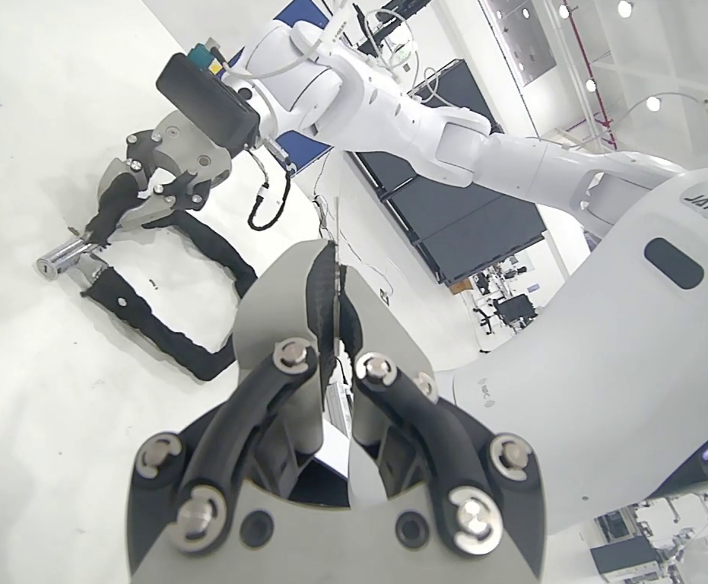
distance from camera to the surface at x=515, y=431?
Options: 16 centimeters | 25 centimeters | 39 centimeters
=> 39 centimeters
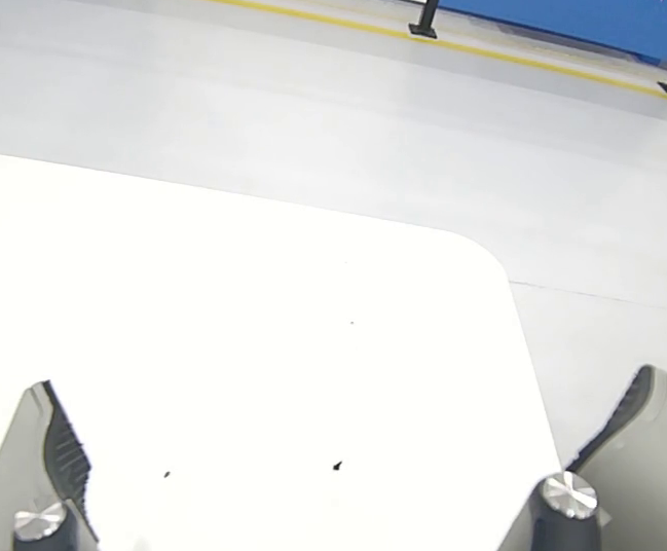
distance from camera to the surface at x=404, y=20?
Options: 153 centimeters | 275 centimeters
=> 275 centimeters
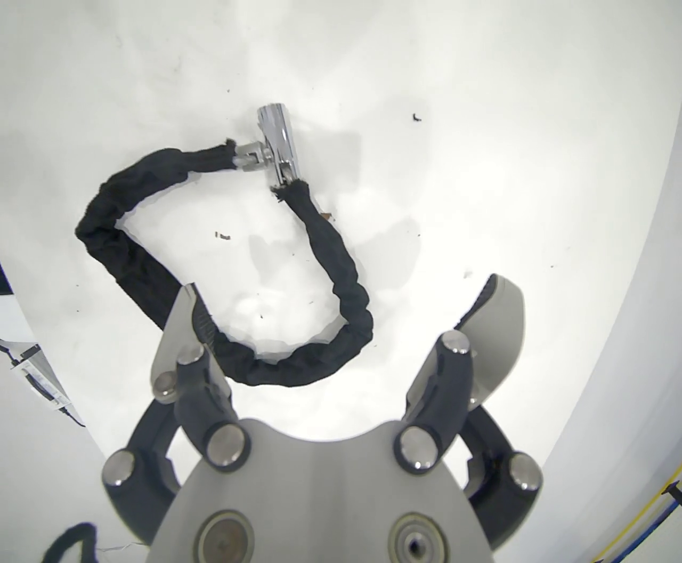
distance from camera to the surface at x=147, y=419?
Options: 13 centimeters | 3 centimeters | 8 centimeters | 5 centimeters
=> 8 centimeters
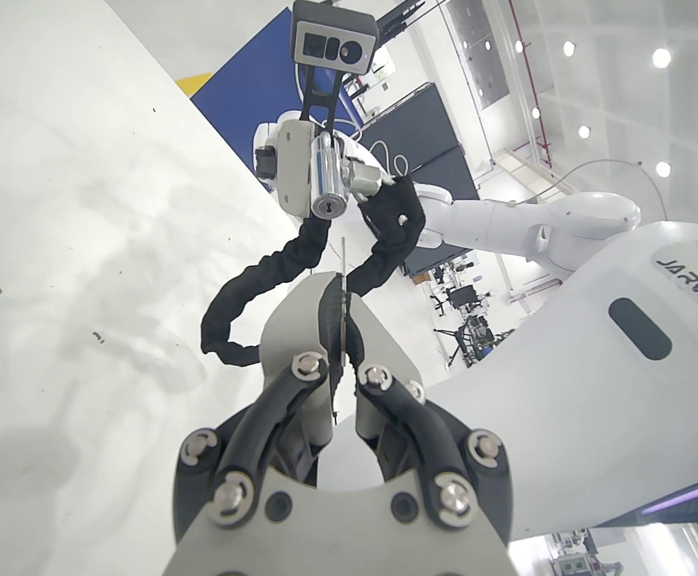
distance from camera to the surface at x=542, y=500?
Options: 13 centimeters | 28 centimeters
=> 28 centimeters
